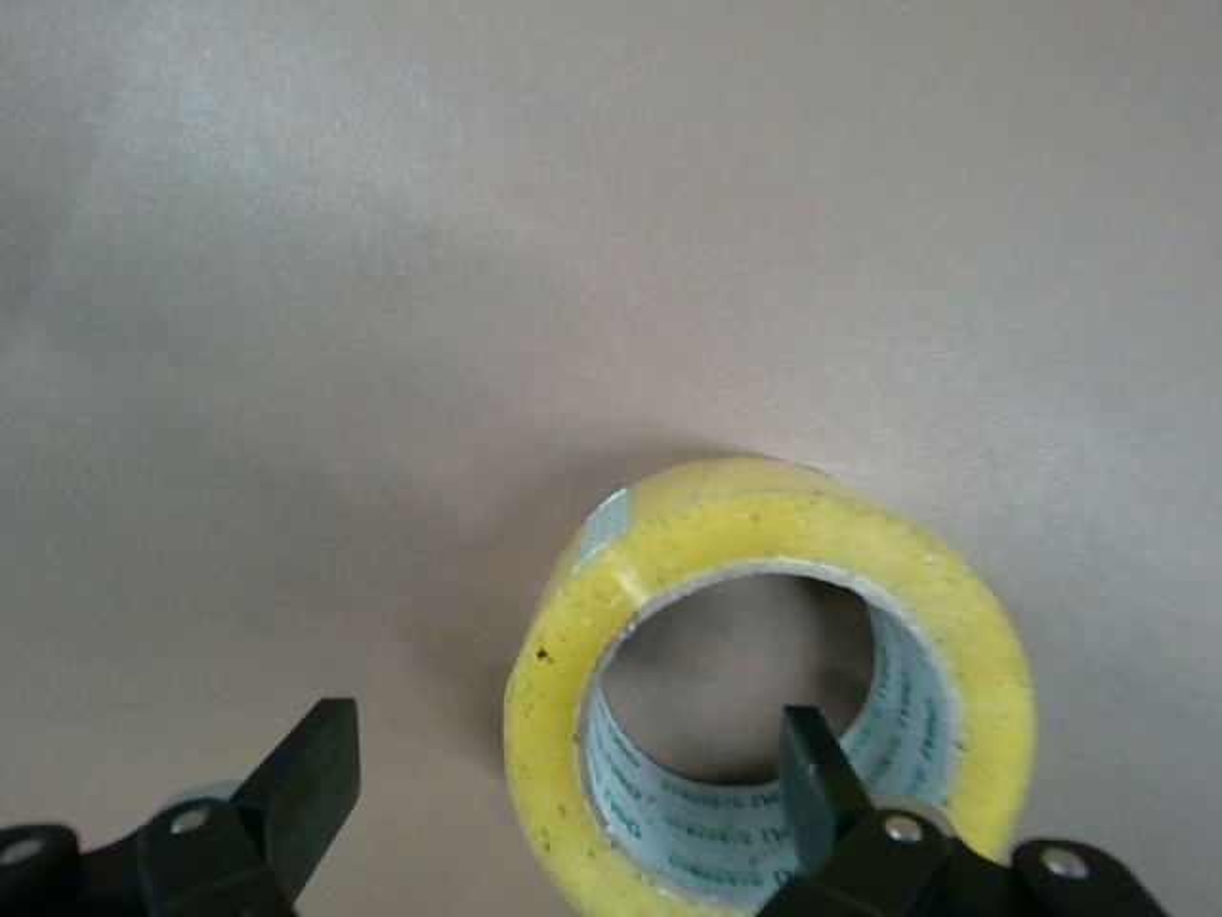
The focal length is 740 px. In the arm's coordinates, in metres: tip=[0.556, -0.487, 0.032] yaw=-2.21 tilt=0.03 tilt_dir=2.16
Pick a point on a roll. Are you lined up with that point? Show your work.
Roll: pixel (573, 631)
Spot straight below the gripper: (570, 746)
Offset right in the picture: about 0.004 m
Offset up in the picture: about 0.034 m
Picture right, in the arm's axes = (cos(yaw), sin(yaw)) = (cos(-2.21), sin(-2.21)) = (-0.597, -0.803)
Picture up, in the arm's axes = (-sin(yaw), cos(yaw)) = (0.803, -0.597)
Move = offset right * picture right + offset up * picture up = 0.004 * (-0.597, -0.803) + 0.034 * (0.803, -0.597) = (0.025, -0.024) m
Target = tip + move = (0.556, -0.487) + (0.025, -0.024) = (0.581, -0.511) m
Distance to move = sqrt(0.025^2 + (-0.024)^2) = 0.035 m
Lined up (within 0.02 m)? 0.035 >= 0.02, so no
